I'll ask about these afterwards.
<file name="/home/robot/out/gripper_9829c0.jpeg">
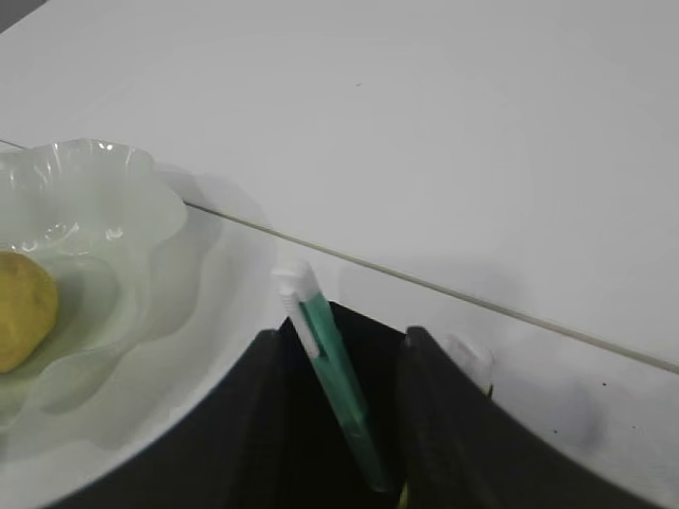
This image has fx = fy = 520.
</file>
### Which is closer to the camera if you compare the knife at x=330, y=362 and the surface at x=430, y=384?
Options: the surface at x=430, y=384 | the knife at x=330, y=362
the surface at x=430, y=384

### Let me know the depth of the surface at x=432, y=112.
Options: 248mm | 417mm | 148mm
417mm

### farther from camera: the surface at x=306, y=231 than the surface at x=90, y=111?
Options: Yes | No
No

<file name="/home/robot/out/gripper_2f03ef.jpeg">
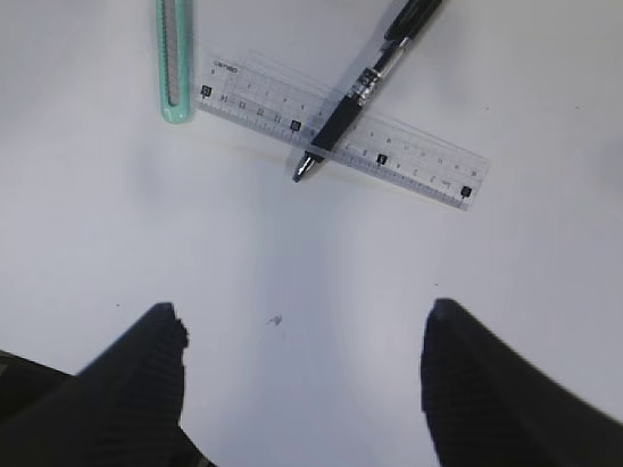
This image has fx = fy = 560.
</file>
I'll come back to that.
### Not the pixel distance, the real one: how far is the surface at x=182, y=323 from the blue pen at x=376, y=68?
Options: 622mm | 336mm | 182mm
182mm

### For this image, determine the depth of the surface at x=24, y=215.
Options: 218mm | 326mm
326mm

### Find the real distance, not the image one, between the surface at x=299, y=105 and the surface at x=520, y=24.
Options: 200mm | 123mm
123mm

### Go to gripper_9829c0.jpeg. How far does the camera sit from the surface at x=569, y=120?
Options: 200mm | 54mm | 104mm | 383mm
383mm

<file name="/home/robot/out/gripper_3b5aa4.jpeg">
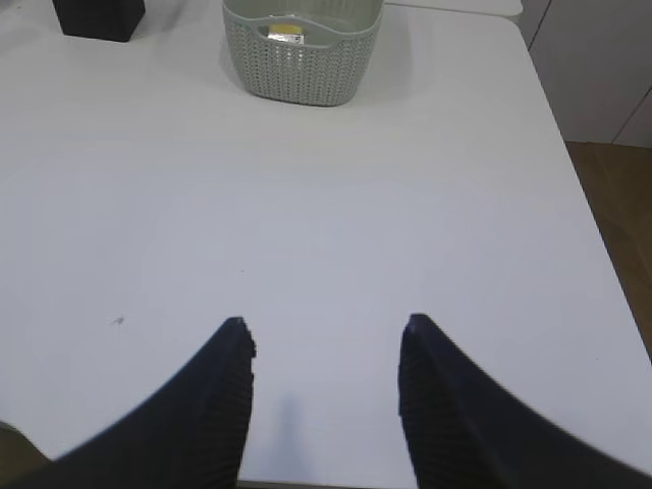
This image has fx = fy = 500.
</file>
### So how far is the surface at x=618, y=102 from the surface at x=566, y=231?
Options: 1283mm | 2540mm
1283mm

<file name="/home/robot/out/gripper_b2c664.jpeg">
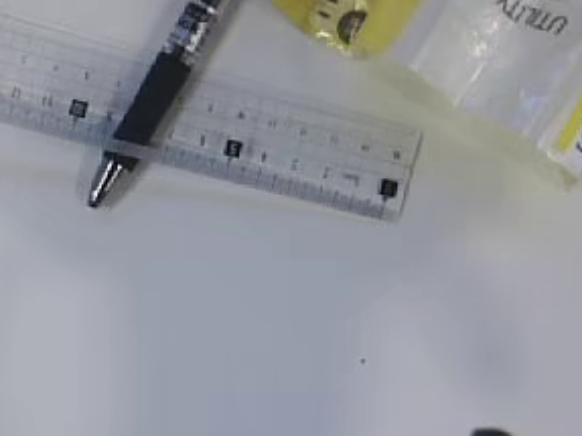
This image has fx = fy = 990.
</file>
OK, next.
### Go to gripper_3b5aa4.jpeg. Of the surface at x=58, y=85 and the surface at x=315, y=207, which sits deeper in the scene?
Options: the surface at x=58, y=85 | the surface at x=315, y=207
the surface at x=58, y=85

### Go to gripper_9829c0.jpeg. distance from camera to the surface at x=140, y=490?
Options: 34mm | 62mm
62mm

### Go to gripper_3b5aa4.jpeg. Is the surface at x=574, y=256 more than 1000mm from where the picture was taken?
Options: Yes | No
No

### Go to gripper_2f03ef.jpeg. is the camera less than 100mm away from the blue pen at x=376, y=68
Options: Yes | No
No

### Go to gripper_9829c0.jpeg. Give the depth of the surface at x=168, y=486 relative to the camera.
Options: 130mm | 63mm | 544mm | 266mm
63mm

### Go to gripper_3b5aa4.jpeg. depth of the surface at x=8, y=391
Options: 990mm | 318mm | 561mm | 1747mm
318mm

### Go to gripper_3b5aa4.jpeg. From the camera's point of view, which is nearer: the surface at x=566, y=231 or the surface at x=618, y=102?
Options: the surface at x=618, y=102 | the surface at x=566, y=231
the surface at x=566, y=231

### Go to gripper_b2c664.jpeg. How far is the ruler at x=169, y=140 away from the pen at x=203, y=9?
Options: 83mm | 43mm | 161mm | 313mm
43mm

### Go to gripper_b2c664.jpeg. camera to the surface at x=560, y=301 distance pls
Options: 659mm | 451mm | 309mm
309mm

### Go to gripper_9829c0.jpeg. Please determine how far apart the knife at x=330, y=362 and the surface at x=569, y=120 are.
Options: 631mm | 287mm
287mm

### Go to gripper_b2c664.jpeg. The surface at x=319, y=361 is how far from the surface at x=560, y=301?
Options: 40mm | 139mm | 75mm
75mm

